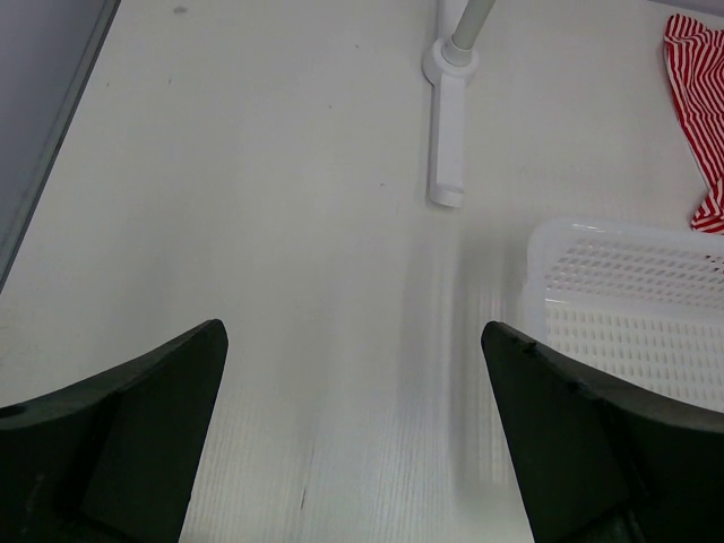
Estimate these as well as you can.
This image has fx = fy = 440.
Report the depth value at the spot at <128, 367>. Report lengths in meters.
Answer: 0.100
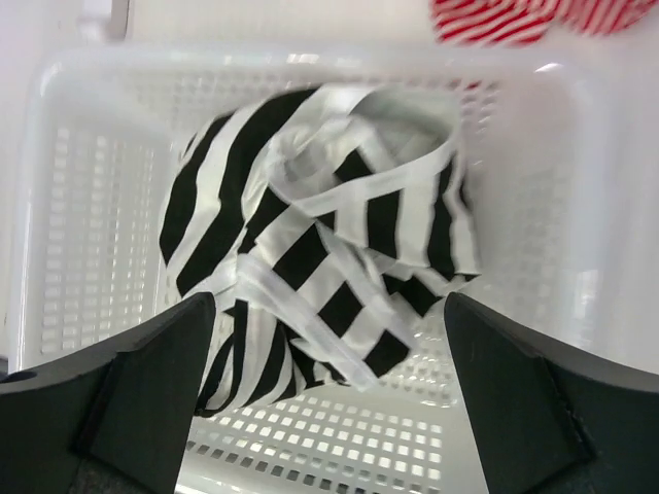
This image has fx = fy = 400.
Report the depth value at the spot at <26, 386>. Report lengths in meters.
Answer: 0.067
